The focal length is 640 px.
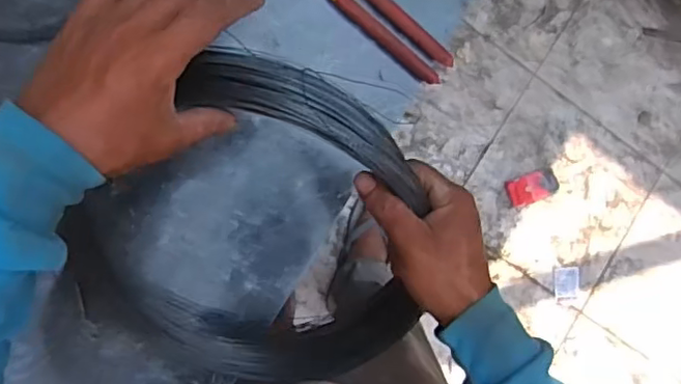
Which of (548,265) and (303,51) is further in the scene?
(548,265)

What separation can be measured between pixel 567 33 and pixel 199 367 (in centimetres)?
117.1

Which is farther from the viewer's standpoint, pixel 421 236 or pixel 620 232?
pixel 620 232

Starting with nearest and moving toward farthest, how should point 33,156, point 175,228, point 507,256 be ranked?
1. point 33,156
2. point 175,228
3. point 507,256

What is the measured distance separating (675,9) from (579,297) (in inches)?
27.55

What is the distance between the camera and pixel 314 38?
0.585 m

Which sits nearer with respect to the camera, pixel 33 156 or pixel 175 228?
pixel 33 156

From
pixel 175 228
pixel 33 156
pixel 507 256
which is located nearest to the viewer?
pixel 33 156

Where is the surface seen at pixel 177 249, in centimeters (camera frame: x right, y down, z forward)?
(-14.2, 5.0, 56.7)

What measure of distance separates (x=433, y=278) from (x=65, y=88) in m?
0.245

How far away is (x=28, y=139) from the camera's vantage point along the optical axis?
0.322 metres

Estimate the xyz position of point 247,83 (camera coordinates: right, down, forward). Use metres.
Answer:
(-0.057, -0.067, 0.390)

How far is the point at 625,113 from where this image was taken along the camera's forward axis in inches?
57.40

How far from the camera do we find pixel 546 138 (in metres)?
1.428

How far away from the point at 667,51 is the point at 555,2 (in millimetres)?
296

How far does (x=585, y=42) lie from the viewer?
141.8 centimetres

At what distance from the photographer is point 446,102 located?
138.5 centimetres

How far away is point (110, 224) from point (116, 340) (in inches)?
3.93

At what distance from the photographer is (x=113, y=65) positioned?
1.088 feet

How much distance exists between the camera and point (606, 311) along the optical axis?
1.475 meters

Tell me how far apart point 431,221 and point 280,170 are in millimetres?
202

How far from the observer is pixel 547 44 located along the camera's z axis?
1.414 metres

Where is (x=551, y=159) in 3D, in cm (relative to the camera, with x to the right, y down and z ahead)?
(48.3, -7.5, 143.3)
